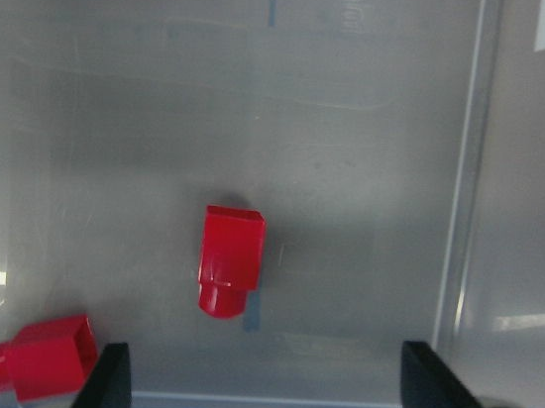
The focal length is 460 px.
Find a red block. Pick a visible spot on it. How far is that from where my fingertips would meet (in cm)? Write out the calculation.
Where the fingertips would meet: at (267, 349), depth ≈ 16.0 cm
Red block: at (233, 232), depth ≈ 23.3 cm
Ahead = object depth - fingertip depth = 23.3 - 16.0 = 7.3 cm
Right of the fingertips ≈ -1.2 cm
Down from the fingertips ≈ -3.3 cm
Straight-line distance = √(ahead² + right² + down²) = √(7.3² + (-1.2)² + (-3.3)²) = 8.1 cm
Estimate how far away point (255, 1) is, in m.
0.26
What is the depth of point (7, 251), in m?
0.26
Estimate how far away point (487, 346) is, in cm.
28.8
